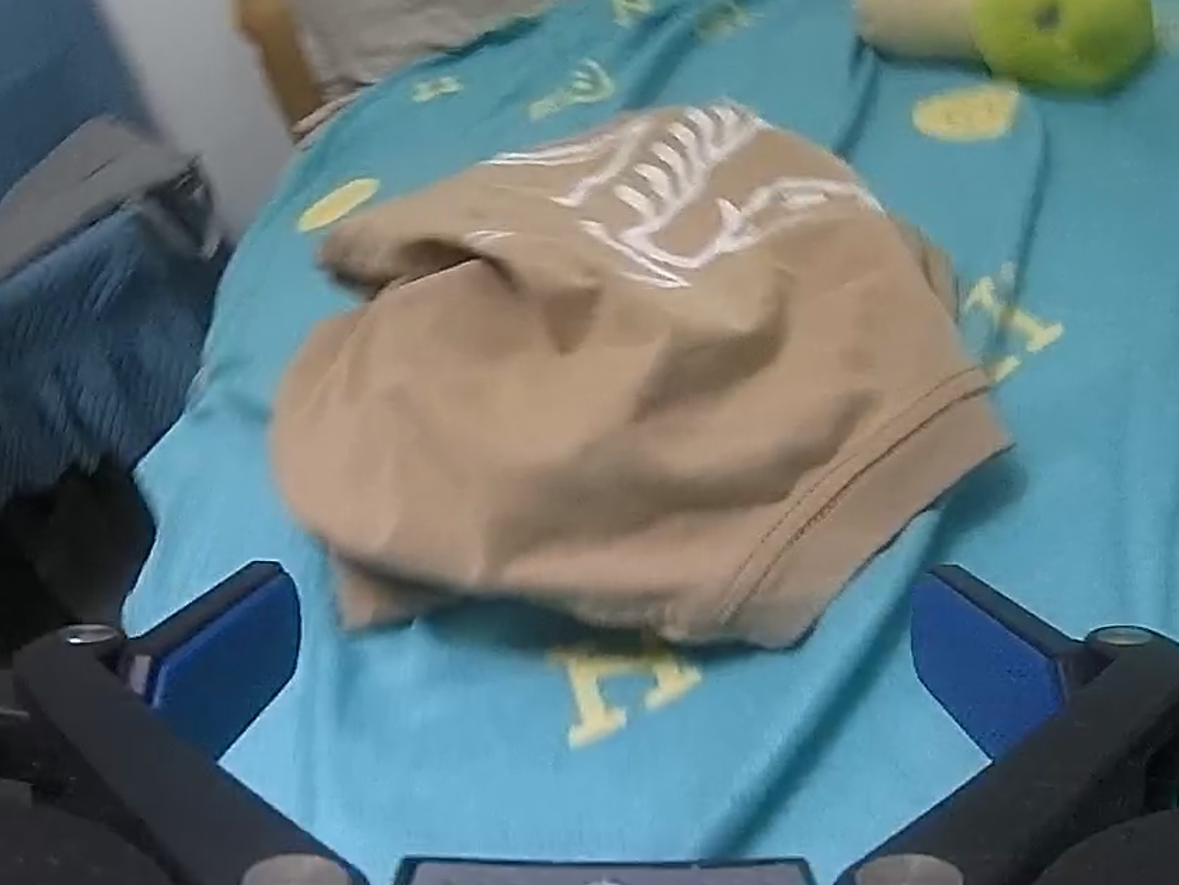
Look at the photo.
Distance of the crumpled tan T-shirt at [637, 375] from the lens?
Roughly 300 mm
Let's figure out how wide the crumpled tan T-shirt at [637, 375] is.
Roughly 231 mm
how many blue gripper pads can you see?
There are two blue gripper pads in view.
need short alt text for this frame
Gripper facing tan clothing on a teal bedsheet
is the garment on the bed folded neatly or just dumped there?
It's crumpled in a loose heap, not folded.
